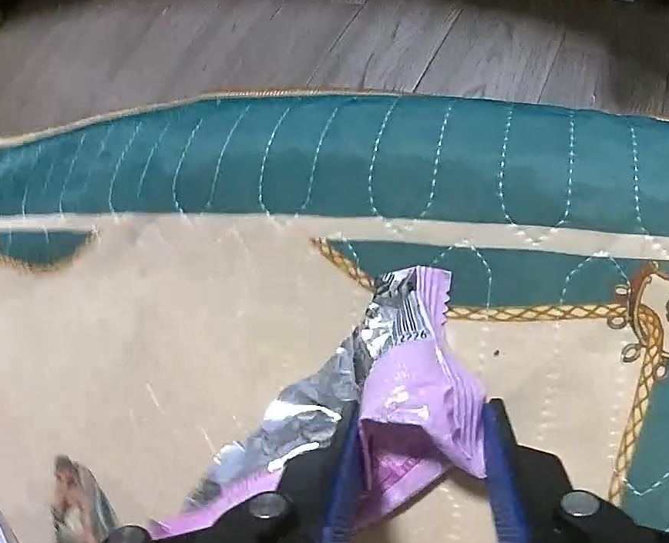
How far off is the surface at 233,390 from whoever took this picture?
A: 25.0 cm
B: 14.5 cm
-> B
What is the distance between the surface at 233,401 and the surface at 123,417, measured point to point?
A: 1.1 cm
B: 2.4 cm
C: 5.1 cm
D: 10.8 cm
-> C
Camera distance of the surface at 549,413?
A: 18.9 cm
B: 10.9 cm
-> B
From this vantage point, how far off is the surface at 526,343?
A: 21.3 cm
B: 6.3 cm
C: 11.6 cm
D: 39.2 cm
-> C
